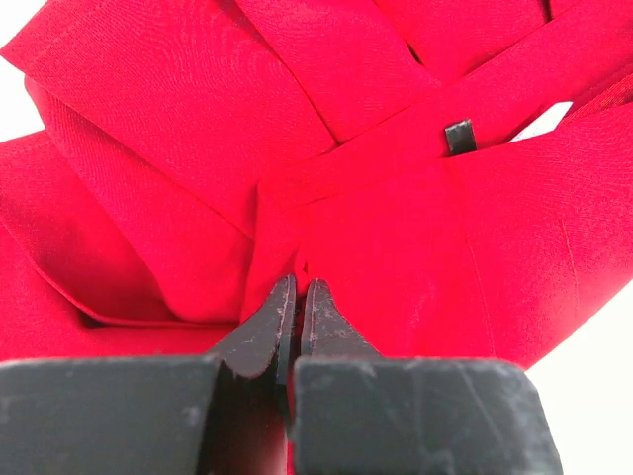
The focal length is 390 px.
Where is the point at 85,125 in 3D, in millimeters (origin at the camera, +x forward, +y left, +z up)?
(143, 87, 44)

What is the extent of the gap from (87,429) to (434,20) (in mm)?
178

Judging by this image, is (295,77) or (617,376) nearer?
(295,77)

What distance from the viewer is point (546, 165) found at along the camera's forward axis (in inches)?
6.41

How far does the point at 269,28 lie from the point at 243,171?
5.3cm

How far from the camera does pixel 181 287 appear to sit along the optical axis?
0.16 m

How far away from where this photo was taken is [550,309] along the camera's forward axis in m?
0.17

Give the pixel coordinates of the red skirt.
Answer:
(396, 228)

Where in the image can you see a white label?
(544, 121)

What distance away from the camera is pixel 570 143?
0.16 m

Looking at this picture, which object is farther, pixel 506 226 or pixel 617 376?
pixel 617 376

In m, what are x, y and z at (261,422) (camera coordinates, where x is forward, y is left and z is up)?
(0.056, 0.008, -0.026)

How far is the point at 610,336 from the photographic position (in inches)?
9.52

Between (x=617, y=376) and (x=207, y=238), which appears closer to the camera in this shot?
(x=207, y=238)

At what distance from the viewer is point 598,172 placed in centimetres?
16.2

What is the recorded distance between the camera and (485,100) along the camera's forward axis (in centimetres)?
16.3

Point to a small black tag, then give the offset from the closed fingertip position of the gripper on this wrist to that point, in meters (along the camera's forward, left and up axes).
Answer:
(459, 136), offset (0.015, -0.066, 0.062)

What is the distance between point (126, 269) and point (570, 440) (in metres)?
0.29

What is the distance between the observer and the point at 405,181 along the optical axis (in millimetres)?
165

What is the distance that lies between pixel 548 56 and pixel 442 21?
0.05 metres
